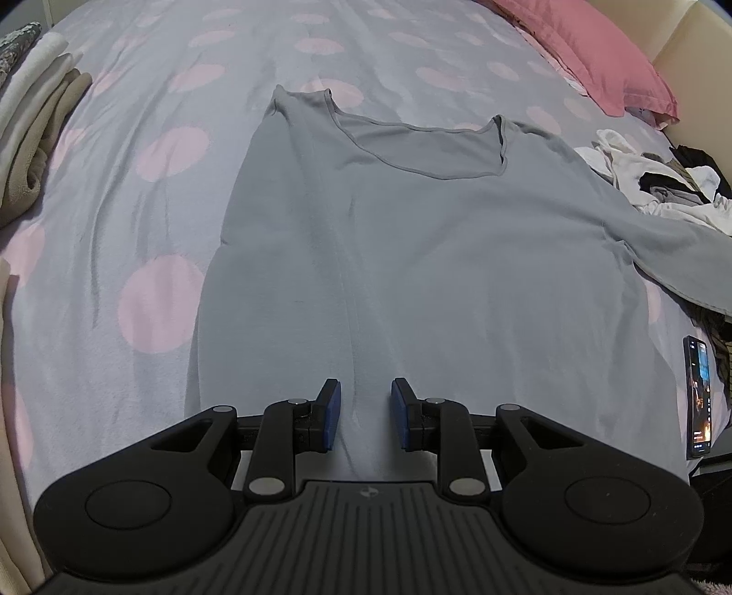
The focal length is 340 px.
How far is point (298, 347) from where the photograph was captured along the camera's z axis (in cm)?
19.5

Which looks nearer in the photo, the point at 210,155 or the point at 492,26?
the point at 210,155

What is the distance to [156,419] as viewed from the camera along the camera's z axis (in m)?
0.169

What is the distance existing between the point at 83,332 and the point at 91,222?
0.097 m

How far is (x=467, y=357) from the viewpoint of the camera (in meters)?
0.223

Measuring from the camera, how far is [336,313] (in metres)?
0.213

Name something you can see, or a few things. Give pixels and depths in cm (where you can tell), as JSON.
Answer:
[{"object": "lit screen", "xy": [698, 395]}, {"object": "soft gray long-sleeved shirt", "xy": [411, 256], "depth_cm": 24.7}, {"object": "puffy pink pillow", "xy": [594, 50]}]

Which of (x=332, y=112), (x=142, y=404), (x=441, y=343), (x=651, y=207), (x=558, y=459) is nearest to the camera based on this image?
(x=558, y=459)

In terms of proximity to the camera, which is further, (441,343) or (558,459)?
(441,343)

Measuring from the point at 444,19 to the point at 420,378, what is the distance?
31.51 inches

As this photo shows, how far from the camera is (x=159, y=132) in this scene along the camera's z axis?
25.9 cm

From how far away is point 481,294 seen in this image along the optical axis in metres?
0.246

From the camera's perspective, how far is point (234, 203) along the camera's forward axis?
23.1cm

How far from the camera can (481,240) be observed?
0.880ft

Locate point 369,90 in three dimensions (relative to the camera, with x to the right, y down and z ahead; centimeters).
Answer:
(0.2, -25.1, 34.5)

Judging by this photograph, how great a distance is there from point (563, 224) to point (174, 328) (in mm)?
357

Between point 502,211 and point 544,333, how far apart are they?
118 millimetres

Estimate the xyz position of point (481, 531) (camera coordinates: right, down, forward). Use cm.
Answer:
(1.9, 3.9, 4.6)
